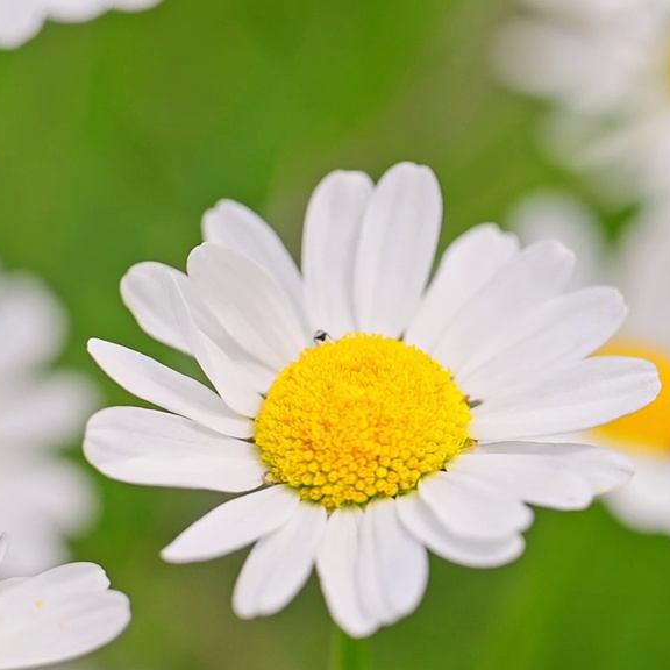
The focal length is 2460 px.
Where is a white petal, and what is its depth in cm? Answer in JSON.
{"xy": [569, 401], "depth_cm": 18.0}
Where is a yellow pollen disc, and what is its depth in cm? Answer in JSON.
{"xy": [360, 420], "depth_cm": 17.9}
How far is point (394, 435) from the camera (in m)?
0.180
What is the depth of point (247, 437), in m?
0.183
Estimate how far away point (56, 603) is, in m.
0.171
